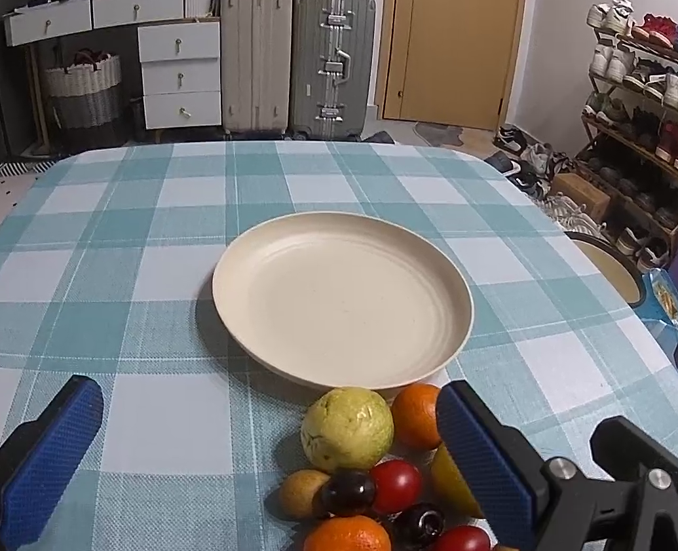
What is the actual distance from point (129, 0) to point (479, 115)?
2.230 meters

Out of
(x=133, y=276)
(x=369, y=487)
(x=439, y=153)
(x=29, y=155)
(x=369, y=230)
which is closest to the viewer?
(x=369, y=487)

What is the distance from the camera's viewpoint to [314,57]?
1.666m

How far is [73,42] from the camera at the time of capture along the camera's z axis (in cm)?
144.9

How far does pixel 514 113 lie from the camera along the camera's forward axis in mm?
2518

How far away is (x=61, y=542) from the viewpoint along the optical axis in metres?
0.144

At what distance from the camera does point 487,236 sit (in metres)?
0.460

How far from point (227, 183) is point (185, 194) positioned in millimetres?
58

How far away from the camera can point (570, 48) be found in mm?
1875

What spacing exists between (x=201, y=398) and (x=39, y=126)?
83.32 inches

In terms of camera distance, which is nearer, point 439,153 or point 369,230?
point 369,230

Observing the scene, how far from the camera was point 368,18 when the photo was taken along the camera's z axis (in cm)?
158.6

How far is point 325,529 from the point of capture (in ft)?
0.541

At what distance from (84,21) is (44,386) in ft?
6.052

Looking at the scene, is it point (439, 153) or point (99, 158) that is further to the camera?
point (439, 153)

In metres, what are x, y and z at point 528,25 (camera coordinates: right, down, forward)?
(1.366, -1.638, 2.128)

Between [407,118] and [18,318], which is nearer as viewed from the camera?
[18,318]

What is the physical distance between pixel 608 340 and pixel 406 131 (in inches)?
85.26

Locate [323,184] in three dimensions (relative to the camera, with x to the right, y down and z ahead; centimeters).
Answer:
(-1.9, -11.6, 50.8)

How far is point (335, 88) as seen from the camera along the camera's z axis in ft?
5.831

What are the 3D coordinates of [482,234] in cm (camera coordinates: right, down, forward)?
(17.3, -4.8, 46.2)

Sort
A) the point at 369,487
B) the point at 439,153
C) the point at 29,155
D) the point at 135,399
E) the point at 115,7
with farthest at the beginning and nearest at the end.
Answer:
the point at 29,155, the point at 115,7, the point at 439,153, the point at 135,399, the point at 369,487

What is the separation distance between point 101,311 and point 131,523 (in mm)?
179
